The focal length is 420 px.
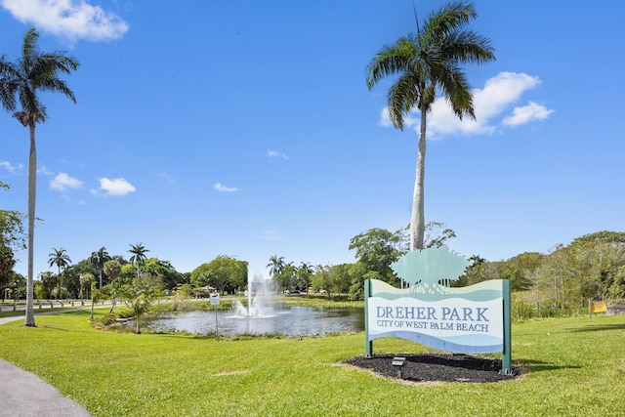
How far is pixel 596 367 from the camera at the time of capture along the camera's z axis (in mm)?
9289

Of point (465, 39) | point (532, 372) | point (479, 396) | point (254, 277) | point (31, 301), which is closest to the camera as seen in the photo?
point (479, 396)

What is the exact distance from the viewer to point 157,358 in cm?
1309

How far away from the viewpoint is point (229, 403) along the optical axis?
25.5ft

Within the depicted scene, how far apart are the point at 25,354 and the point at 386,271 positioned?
44.8 m

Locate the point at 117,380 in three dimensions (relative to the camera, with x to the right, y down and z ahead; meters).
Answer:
(-4.71, 4.16, 10.05)

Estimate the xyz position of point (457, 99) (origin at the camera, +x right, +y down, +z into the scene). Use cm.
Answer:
(521, -393, 1495)

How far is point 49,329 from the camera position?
21.9m

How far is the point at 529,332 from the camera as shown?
54.8 feet

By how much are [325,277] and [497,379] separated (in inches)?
2721

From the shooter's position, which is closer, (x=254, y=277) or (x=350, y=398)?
(x=350, y=398)

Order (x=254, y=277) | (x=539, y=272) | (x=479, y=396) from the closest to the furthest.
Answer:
(x=479, y=396) < (x=539, y=272) < (x=254, y=277)

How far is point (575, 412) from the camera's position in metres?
6.43

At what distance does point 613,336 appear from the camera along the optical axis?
543 inches

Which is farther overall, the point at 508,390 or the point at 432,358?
the point at 432,358

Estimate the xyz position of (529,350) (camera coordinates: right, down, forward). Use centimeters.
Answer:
(629, 410, 1204)

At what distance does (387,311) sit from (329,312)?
31.7 m

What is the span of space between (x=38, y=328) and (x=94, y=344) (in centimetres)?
781

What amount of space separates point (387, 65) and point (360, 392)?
11.5 meters

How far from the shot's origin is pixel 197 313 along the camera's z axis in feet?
141

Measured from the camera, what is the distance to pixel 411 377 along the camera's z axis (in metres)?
9.11

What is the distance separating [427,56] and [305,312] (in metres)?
33.2

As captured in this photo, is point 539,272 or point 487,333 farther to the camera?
point 539,272
